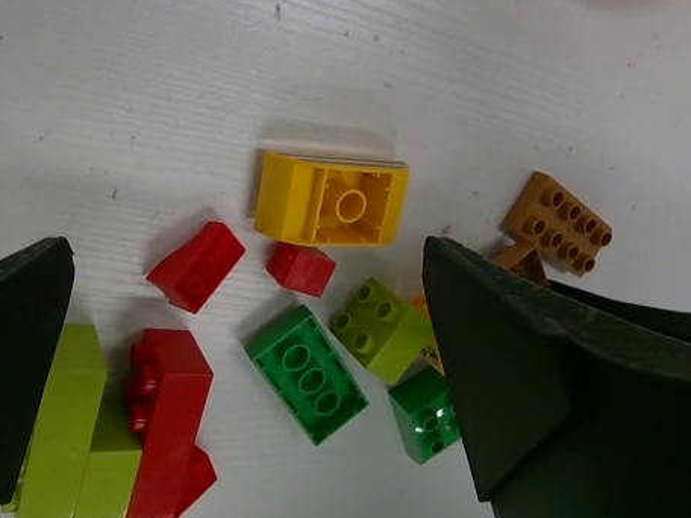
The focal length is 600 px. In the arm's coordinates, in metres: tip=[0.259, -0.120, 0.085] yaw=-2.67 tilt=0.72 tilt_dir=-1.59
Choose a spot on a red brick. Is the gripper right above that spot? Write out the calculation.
Red brick: pixel (194, 265)
Going straight down, the gripper lands at: (170, 179)
Gap right in the image ≈ 0.005 m
Gap up in the image ≈ -0.030 m
Image right, in the arm's axes = (cos(yaw), sin(yaw)) = (cos(-2.67), sin(-2.67)) = (-0.891, -0.454)
Image up, in the arm's axes = (-sin(yaw), cos(yaw)) = (0.454, -0.891)
Move = gap right × image right + gap up × image up = 0.005 × (-0.891, -0.454) + (-0.030) × (0.454, -0.891) = (-0.018, 0.024) m
Target = tip + move = (0.259, -0.120) + (-0.018, 0.024) = (0.241, -0.096) m
Distance to move = √((-0.018)² + 0.024²) = 0.030 m
Lined up (within 0.02 m)? 0.030 ≥ 0.02, so no
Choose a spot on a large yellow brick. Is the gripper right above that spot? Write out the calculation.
Large yellow brick: pixel (332, 200)
Going straight down, the gripper lands at: (170, 179)
Gap right in the image ≈ 0.058 m
Gap up in the image ≈ -0.010 m
Image right, in the arm's axes = (cos(yaw), sin(yaw)) = (cos(-2.67), sin(-2.67)) = (-0.891, -0.454)
Image up, in the arm's axes = (-sin(yaw), cos(yaw)) = (0.454, -0.891)
Move = gap right × image right + gap up × image up = 0.058 × (-0.891, -0.454) + (-0.010) × (0.454, -0.891) = (-0.056, -0.017) m
Target = tip + move = (0.259, -0.120) + (-0.056, -0.017) = (0.203, -0.137) m
Distance to move = √((-0.056)² + (-0.017)²) = 0.059 m
Lined up (within 0.02 m)? 0.059 ≥ 0.02, so no
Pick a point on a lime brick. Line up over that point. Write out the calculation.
Lime brick: pixel (382, 329)
Going straight down, the gripper lands at: (170, 179)
Gap right in the image ≈ 0.081 m
Gap up in the image ≈ -0.068 m
Image right, in the arm's axes = (cos(yaw), sin(yaw)) = (cos(-2.67), sin(-2.67)) = (-0.891, -0.454)
Image up, in the arm's axes = (-sin(yaw), cos(yaw)) = (0.454, -0.891)
Move = gap right × image right + gap up × image up = 0.081 × (-0.891, -0.454) + (-0.068) × (0.454, -0.891) = (-0.103, 0.024) m
Target = tip + move = (0.259, -0.120) + (-0.103, 0.024) = (0.156, -0.096) m
Distance to move = √((-0.103)² + 0.024²) = 0.106 m
Already lined up (within 0.02 m)? 0.106 ≥ 0.02, so no
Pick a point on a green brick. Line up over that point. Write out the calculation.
Green brick: pixel (305, 373)
Going straight down, the gripper lands at: (170, 179)
Gap right in the image ≈ 0.052 m
Gap up in the image ≈ -0.091 m
Image right, in the arm's axes = (cos(yaw), sin(yaw)) = (cos(-2.67), sin(-2.67)) = (-0.891, -0.454)
Image up, in the arm's axes = (-sin(yaw), cos(yaw)) = (0.454, -0.891)
Move = gap right × image right + gap up × image up = 0.052 × (-0.891, -0.454) + (-0.091) × (0.454, -0.891) = (-0.088, 0.057) m
Target = tip + move = (0.259, -0.120) + (-0.088, 0.057) = (0.171, -0.063) m
Distance to move = √((-0.088)² + 0.057²) = 0.105 m
Already lined up (within 0.02 m)? 0.105 ≥ 0.02, so no
